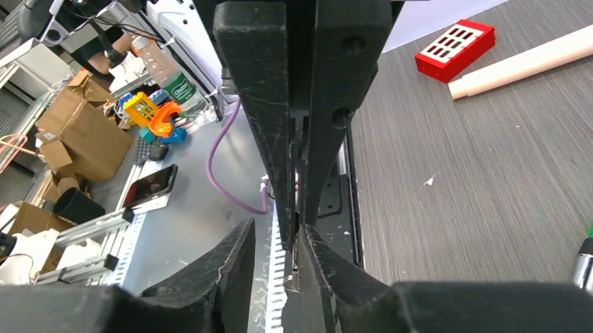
What's the distance to the red block from the camera position, in cm? A rough figure will do. Reply in plain English.

Depth: 51 centimeters.

The red block: how wide, in cm? A rough figure will do. Reply in plain English.

Around 7 centimeters, I'd say.

